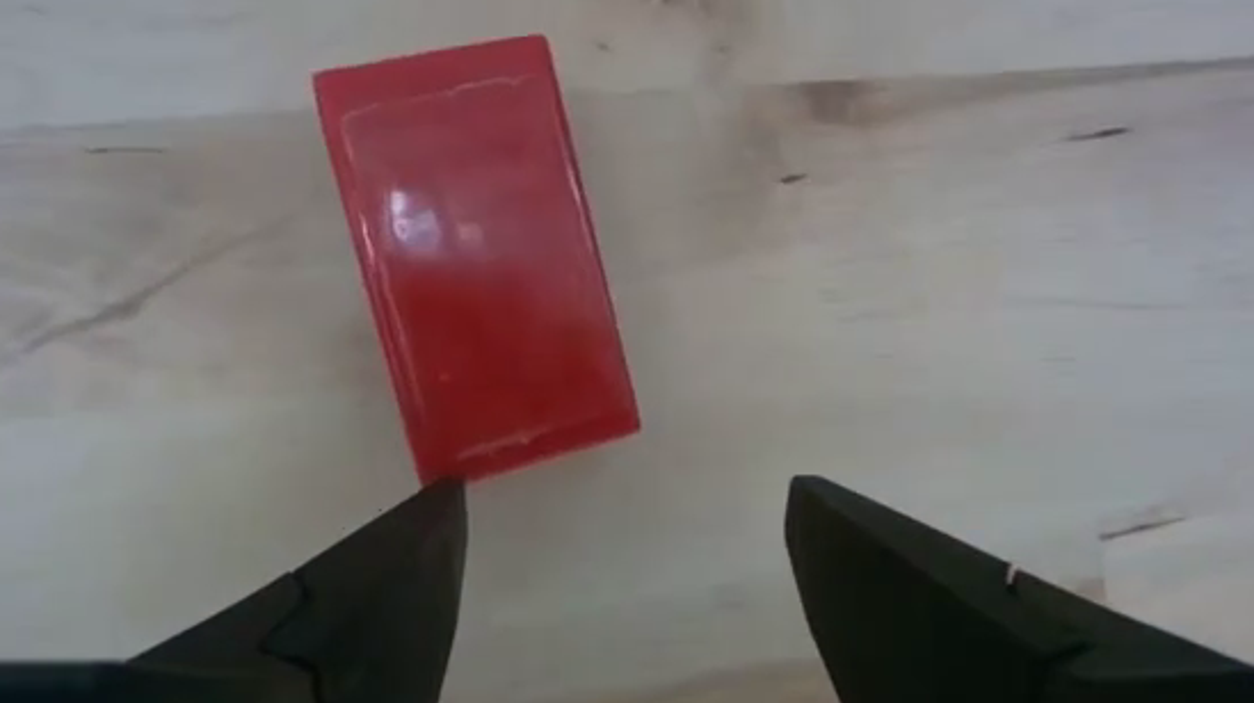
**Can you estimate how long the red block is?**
0.062 m

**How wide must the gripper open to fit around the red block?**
0.035 m

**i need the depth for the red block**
0.109 m

